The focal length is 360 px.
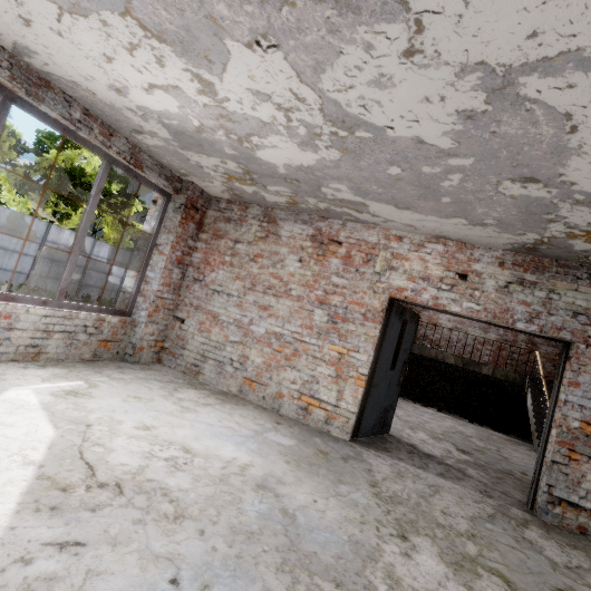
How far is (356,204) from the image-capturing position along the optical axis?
486 centimetres

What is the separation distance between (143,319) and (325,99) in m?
4.62

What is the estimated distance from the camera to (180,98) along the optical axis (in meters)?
3.46

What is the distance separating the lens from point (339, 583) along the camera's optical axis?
7.32 feet

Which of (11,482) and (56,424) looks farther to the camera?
(56,424)

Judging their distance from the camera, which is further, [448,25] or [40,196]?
[40,196]

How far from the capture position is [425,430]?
7.42 metres

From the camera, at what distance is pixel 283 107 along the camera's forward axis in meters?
3.07

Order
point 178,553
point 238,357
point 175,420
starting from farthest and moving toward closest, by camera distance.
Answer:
1. point 238,357
2. point 175,420
3. point 178,553

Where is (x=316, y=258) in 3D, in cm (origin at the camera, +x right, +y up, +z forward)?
(34, 61, 577)

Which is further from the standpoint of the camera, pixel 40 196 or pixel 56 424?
pixel 40 196

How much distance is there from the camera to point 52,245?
19274 millimetres

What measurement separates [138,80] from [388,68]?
2.42 metres

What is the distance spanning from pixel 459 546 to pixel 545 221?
10.6 feet

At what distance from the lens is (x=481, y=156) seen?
291 cm

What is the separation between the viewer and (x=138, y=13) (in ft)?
8.12

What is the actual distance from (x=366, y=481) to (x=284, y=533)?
5.35ft

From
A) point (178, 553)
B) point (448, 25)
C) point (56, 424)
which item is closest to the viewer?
point (448, 25)

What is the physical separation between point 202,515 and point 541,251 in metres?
4.80

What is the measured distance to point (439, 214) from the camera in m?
4.34

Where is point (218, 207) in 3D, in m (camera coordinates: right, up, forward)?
(-1.42, 1.62, 6.55)

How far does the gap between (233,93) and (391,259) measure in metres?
3.28

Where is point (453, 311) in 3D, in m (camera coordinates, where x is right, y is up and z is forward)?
(2.25, -0.22, 5.03)
